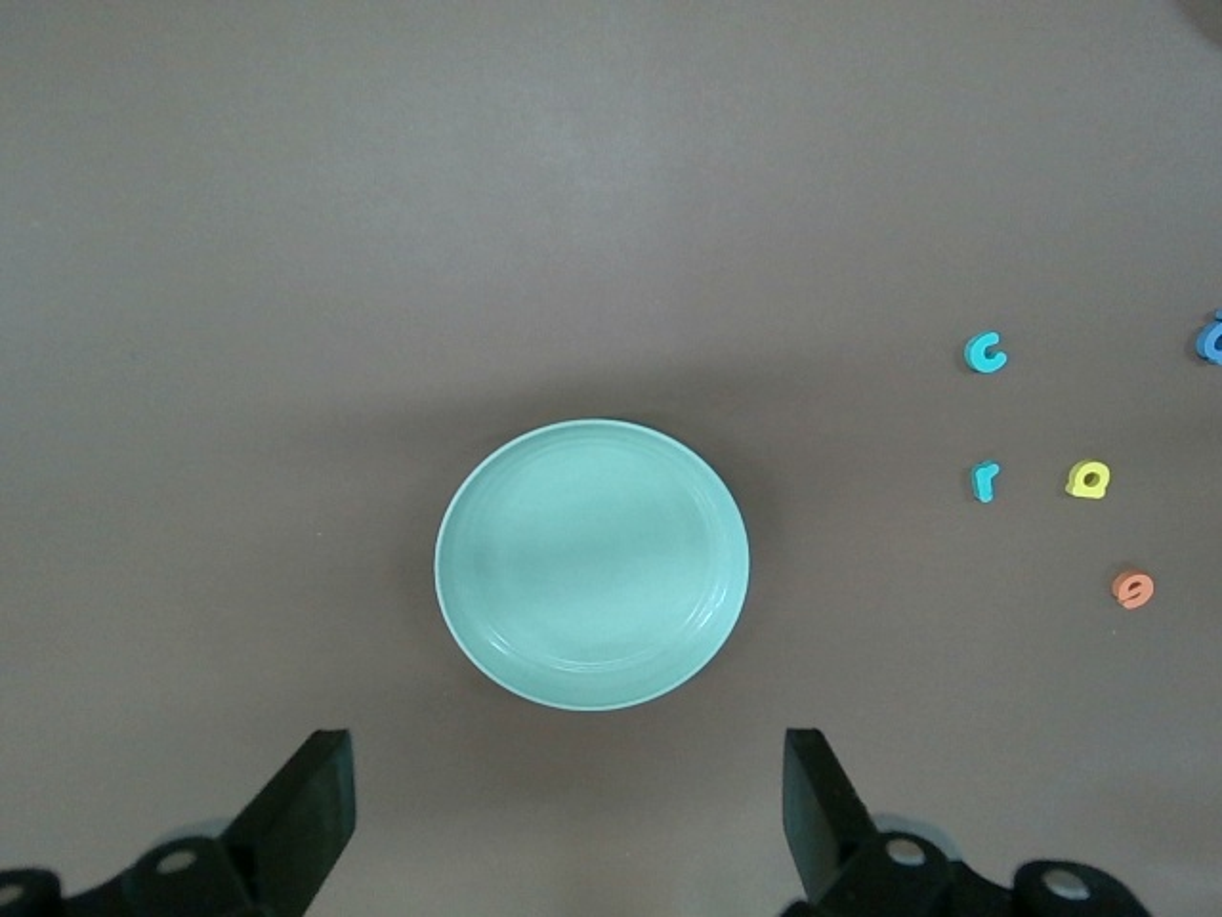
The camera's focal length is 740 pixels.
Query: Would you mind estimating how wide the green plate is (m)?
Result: 0.195
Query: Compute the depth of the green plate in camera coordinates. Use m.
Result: 0.485
